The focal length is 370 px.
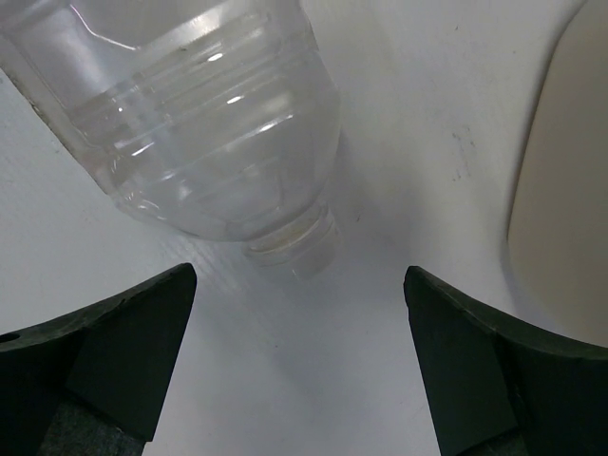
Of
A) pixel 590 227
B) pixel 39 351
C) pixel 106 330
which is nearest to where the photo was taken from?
pixel 39 351

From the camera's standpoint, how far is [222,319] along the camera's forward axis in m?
0.217

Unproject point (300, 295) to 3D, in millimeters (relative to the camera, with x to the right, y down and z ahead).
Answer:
(-7, 41, 215)

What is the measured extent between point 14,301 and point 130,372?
153 mm

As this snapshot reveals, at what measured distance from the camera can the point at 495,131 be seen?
18.5cm

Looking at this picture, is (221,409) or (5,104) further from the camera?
(221,409)

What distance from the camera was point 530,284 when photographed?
19.1 centimetres

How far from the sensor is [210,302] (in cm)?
21.2

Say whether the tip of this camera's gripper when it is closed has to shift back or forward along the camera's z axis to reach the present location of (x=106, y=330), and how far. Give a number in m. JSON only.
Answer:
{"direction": "back", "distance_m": 0.062}

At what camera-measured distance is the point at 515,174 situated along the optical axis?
0.196 metres

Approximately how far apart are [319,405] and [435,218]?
15.1cm

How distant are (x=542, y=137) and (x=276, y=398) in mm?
219

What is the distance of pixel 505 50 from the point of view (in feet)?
0.557

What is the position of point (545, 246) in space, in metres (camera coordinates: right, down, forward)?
(0.110, 0.010, 0.174)

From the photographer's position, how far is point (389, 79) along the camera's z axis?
6.70 inches

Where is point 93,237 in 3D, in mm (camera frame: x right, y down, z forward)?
(-112, 6, 189)

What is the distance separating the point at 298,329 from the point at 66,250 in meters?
0.134

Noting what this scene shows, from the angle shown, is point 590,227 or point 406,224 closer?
point 590,227

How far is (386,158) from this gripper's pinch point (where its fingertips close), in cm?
7.7

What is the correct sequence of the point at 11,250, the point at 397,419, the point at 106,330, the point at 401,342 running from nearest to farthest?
the point at 106,330 → the point at 11,250 → the point at 401,342 → the point at 397,419

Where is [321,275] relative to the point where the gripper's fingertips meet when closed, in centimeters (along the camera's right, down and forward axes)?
(1.1, 0.9, 6.2)

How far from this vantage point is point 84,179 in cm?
17.6

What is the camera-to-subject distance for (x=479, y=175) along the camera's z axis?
0.637 feet

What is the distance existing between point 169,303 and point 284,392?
6.00 inches

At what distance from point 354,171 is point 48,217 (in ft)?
0.503

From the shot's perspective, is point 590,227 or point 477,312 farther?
point 590,227

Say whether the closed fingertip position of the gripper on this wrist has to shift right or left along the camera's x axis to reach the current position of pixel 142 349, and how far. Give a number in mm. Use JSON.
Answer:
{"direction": "left", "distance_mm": 42}
